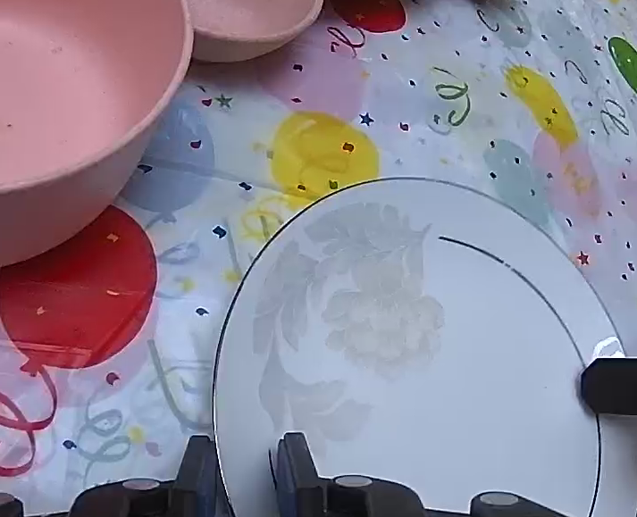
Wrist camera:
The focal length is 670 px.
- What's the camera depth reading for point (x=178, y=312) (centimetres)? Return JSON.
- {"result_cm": 18.2}
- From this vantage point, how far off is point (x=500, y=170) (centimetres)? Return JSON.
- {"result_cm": 26.7}
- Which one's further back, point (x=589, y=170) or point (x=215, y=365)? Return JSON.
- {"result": "point (x=589, y=170)"}
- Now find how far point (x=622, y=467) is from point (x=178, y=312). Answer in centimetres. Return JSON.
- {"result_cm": 16.0}
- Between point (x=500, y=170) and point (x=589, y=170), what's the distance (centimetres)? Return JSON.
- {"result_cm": 6.1}
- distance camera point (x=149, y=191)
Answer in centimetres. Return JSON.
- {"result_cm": 19.5}
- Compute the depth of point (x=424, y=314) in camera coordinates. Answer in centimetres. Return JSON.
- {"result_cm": 20.1}
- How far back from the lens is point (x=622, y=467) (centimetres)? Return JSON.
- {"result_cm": 21.0}
